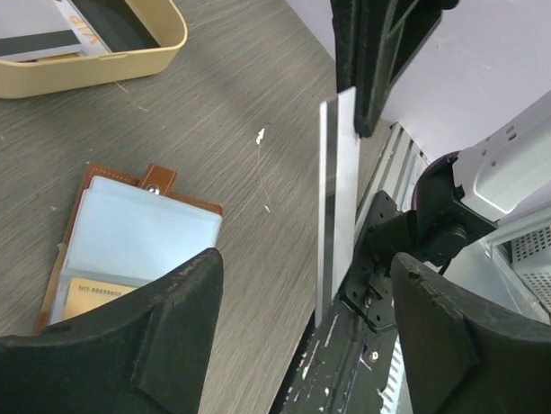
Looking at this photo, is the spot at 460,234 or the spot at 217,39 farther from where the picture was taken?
the spot at 217,39
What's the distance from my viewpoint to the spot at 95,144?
~12.1 inches
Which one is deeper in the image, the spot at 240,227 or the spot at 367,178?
the spot at 367,178
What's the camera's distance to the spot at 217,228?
~12.0 inches
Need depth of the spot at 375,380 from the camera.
~14.8 inches
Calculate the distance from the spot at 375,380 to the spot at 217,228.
~8.8 inches
